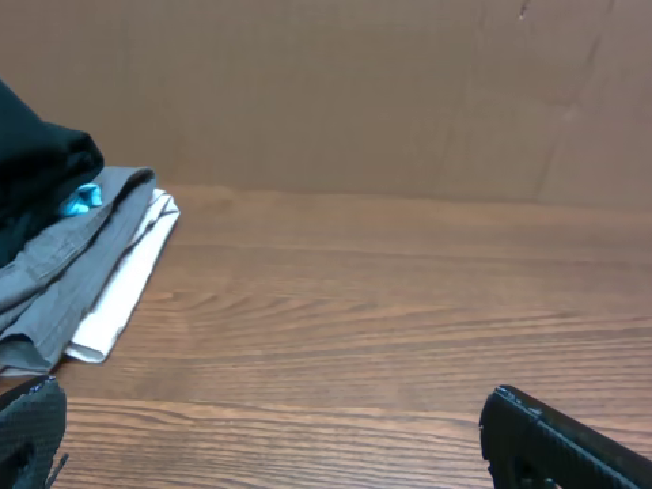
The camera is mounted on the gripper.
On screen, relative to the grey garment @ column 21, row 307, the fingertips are lower.
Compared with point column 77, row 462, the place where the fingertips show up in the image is higher.
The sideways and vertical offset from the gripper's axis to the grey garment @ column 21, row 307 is 17 cm left and 10 cm down.
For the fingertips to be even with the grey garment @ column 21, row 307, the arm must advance 18 cm.
